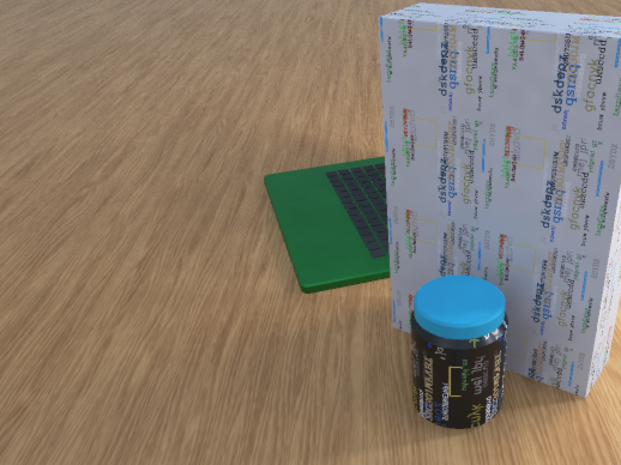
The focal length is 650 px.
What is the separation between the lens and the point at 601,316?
49.7 cm

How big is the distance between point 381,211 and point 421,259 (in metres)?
0.27

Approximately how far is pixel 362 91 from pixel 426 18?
34.65 inches

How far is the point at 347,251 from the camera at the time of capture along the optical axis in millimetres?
773

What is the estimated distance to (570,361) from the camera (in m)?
0.53

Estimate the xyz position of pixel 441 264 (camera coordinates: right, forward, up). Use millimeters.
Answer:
(117, 573, -28)

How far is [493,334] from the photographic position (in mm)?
479

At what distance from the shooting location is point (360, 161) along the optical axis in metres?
1.01

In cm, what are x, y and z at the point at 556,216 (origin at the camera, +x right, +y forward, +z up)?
(18.6, 47.9, 1.3)

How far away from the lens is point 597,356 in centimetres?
52.7

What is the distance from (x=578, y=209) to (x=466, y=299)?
10.7 cm

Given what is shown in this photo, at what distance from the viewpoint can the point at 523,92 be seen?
1.500 feet

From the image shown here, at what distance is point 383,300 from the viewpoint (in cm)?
69.6

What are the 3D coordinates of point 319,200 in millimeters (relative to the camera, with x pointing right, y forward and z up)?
(13, 900, 43)

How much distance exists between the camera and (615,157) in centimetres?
43.2
